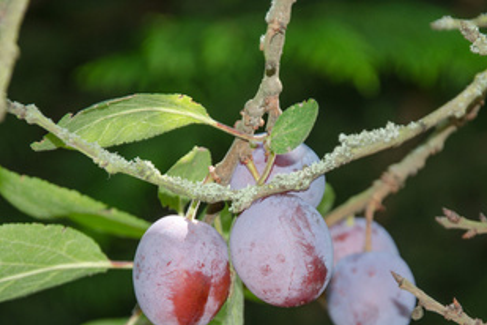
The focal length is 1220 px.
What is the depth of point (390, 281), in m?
0.513
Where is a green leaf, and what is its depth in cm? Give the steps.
Pixel: (130, 120)
Edge pixels: (32, 145), (205, 109)
Size in the image = √((205 - 32)² + (145 - 109)²) = 177 px
Actual size ≈ 6.0 cm
Depth = focal length · actual size / size in the image = 1220 · 6.0 / 177 = 41.4 cm
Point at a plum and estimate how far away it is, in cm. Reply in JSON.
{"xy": [182, 273], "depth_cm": 41.0}
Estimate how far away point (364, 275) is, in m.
0.519
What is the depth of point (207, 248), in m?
0.414
